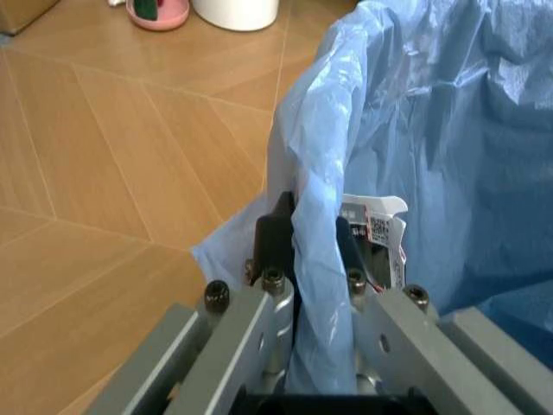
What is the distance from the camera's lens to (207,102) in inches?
31.72

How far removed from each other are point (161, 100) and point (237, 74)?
0.814 ft

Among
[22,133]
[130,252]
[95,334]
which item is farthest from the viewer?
[22,133]

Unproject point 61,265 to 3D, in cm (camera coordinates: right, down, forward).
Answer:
(-39.9, 7.8, 51.5)

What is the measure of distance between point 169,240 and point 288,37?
77.6 cm

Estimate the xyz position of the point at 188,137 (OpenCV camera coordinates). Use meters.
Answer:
(-0.227, -0.141, 0.727)

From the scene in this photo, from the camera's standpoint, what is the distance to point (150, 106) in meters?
0.761

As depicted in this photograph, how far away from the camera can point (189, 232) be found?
0.592 meters

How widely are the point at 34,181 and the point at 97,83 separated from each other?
287 mm

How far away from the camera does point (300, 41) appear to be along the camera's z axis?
106.4cm

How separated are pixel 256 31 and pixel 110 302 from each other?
2.828 feet

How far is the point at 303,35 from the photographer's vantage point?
1.089m

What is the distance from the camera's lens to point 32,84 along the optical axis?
735mm

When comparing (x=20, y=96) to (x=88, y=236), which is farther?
(x=20, y=96)

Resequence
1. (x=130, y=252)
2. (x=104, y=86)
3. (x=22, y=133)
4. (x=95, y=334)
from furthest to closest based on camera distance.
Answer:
(x=104, y=86) → (x=22, y=133) → (x=130, y=252) → (x=95, y=334)

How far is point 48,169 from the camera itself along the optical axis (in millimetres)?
614

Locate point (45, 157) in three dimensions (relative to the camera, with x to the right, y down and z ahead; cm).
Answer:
(-52.4, -8.8, 62.8)

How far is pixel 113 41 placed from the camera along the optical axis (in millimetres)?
881

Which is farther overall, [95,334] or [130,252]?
[130,252]

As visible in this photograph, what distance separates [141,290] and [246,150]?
1.185 ft

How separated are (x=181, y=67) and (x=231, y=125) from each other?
0.841ft

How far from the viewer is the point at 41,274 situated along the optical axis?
50.2 centimetres

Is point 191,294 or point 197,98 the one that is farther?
point 197,98
